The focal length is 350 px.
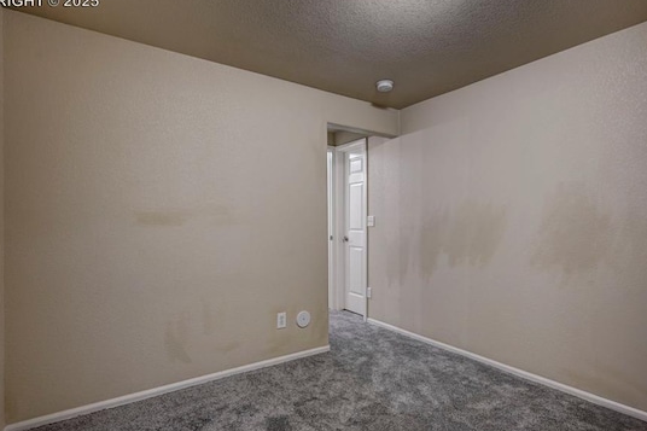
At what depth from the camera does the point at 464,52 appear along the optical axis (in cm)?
245

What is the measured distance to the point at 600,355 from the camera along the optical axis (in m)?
2.18

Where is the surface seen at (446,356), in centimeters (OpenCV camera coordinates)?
(106, 122, 299)

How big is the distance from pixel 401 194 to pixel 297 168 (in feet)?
3.99

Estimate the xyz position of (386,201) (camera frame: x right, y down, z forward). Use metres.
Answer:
(0.70, -0.16, 3.84)

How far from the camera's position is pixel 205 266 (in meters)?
2.61

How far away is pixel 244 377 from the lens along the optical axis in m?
2.65

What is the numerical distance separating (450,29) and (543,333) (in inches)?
85.5

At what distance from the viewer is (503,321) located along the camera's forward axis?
2.73 m

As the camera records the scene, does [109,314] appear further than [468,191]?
No

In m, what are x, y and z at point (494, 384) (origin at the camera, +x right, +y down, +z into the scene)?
(1.23, 1.21, 2.47)

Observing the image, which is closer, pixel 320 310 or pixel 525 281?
pixel 525 281

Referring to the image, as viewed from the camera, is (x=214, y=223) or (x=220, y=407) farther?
(x=214, y=223)

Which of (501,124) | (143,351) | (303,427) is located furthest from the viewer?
(501,124)

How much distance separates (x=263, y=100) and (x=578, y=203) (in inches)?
95.1

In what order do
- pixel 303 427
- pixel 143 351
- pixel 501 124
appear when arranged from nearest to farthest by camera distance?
pixel 303 427 < pixel 143 351 < pixel 501 124

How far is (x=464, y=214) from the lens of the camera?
304 cm

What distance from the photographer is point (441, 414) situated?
208 cm

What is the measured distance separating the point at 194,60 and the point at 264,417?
2.43m

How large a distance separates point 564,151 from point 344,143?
2.51m

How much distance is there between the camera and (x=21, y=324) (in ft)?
6.71

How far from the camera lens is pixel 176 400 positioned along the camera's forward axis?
233 centimetres

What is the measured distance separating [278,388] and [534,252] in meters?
2.09
